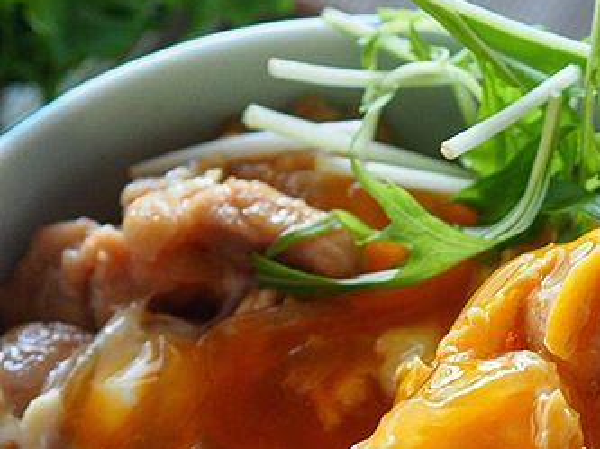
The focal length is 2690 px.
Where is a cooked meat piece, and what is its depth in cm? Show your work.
Pixel: (218, 235)
Endpoints: (125, 231), (350, 238)
Size in pixels = √((350 − 125)² + (238 − 231)²) = 225 px
True size ≈ 3.2 cm
Distance = focal length × true size / size in pixels = 2690 × 3.2 / 225 = 38.3 cm
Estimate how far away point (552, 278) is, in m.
0.337
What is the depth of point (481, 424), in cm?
32.1
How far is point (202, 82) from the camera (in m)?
0.404
